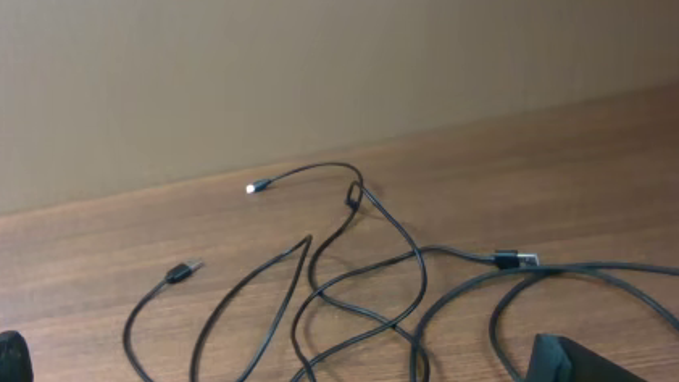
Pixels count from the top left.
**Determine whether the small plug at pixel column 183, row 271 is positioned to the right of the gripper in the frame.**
no

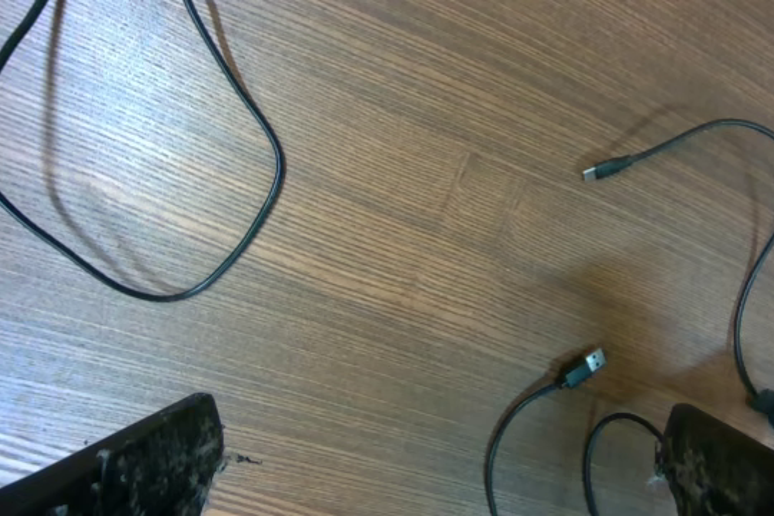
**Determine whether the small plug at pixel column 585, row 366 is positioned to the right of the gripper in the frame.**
yes

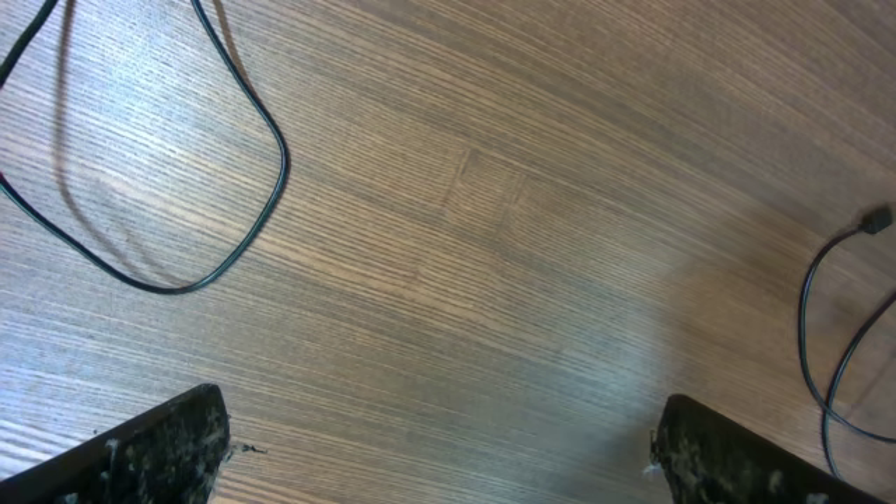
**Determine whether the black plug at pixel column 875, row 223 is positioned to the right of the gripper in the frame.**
yes

